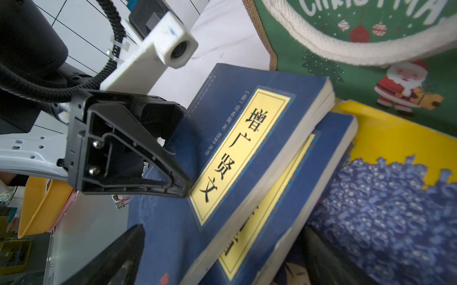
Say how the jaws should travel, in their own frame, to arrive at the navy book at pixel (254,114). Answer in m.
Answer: Right: 0.022 m, then up: 0.054 m, then forward: 0.047 m.
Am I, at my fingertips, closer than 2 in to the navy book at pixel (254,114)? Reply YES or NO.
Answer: NO.
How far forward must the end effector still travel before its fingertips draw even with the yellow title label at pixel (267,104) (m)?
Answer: 0.047 m.
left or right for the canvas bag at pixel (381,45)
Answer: Right.
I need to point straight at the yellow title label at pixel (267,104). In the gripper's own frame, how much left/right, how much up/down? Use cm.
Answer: Right: 3.0 cm, then up: 6.1 cm.
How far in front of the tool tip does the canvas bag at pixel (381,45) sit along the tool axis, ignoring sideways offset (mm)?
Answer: 41 mm.
